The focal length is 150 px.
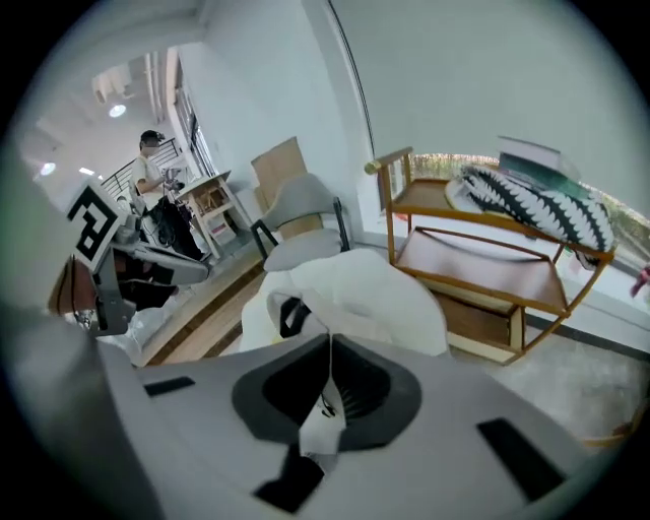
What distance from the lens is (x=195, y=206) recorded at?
1112mm

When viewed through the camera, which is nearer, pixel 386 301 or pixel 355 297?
pixel 386 301

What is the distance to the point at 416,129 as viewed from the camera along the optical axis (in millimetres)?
538

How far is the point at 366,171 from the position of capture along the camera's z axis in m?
0.311

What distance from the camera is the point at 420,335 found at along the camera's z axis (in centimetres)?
39.2

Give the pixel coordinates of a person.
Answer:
(152, 168)

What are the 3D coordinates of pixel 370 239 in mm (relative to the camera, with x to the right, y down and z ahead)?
(247, -121, 900)

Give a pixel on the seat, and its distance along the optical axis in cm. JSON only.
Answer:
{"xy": [386, 288], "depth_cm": 47.9}

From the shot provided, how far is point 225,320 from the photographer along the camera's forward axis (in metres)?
1.035

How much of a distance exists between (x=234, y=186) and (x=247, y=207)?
703mm

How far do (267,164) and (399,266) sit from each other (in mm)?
1194

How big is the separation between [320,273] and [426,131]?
0.830 m

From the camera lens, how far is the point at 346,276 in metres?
0.587

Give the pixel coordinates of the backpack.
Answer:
[320, 432]

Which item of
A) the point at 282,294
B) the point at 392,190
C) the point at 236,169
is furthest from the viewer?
the point at 236,169

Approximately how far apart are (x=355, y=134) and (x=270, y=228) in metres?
0.719

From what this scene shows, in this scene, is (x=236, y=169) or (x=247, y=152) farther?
(x=236, y=169)

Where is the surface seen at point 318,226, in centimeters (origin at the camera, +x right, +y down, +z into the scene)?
(-8.2, -24.6, 114.9)

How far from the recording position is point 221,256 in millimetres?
1505

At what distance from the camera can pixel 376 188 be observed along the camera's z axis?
34.98 inches
